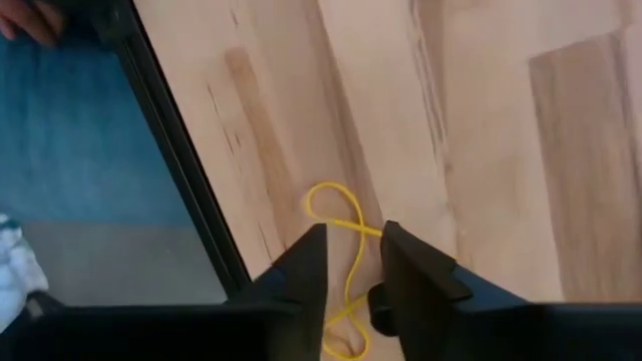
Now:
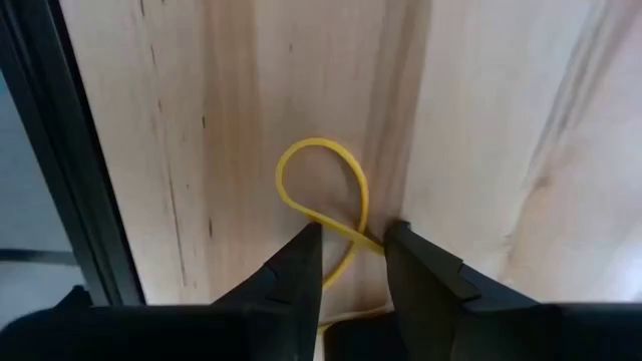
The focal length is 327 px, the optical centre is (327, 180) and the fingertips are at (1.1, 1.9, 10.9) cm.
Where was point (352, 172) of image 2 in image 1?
[346, 194]
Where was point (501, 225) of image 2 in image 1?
[439, 198]
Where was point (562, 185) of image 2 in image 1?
[460, 169]
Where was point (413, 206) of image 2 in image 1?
[384, 201]
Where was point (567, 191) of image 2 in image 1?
[464, 170]
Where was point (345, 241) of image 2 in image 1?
[355, 232]
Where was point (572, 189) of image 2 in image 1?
[466, 168]
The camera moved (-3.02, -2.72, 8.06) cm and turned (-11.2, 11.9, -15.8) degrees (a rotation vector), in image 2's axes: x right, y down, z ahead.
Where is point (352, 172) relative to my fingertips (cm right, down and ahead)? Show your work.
Same point in image 1: (346, 194)
Lens distortion: small
With the camera's turn undone = (346, 194) rotated by (11.2, -11.9, 15.8) degrees = (283, 125)
Disparity in x = 283 - 352 = -69 px
Pixels from centre = 283 - 327 = -44 px
Depth = (focal length * move right - pixels from centre * move ahead) / disparity = (327 * (-3.02) - (-44) * 8.06) / (-69) = (-987.54 - (-354.64)) / (-69) = -632.9 / (-69) = 9.2 cm
Right of the camera = (x - centre x) * depth / focal length = (352 - 327) * 9.2 / 327 = 0.7 cm
Down from the camera = (y - centre y) * depth / focal length = (172 - 180) * 9.2 / 327 = -0.2 cm
Offset = (right, down, depth) - fingertips = (0.7, -0.2, 9.2) - (1.1, 1.9, 10.9) = (-0.4, -2.1, -1.7) cm
Between the fingers? no
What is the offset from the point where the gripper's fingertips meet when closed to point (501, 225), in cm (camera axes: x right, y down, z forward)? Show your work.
Same point in image 1: (439, 198)
Lens distortion: small
With the camera's turn undone = (439, 198) rotated by (11.2, -11.9, 15.8) degrees = (368, 155)
Disparity in x = 368 - 501 = -133 px
Pixels from centre = 368 - 327 = 41 px
Depth = (focal length * move right - pixels from centre * move ahead) / disparity = (327 * (-3.02) - 41 * 8.06) / (-133) = (-987.54 - 330.46) / (-133) = -1318 / (-133) = 9.9 cm
Right of the camera = (x - centre x) * depth / focal length = (501 - 327) * 9.9 / 327 = 5.3 cm
Down from the camera = (y - centre y) * depth / focal length = (225 - 180) * 9.9 / 327 = 1.4 cm
Offset = (right, down, depth) - fingertips = (5.3, 1.4, 9.9) - (1.1, 1.9, 10.9) = (4.2, -0.5, -1.0) cm
Between the fingers? maybe
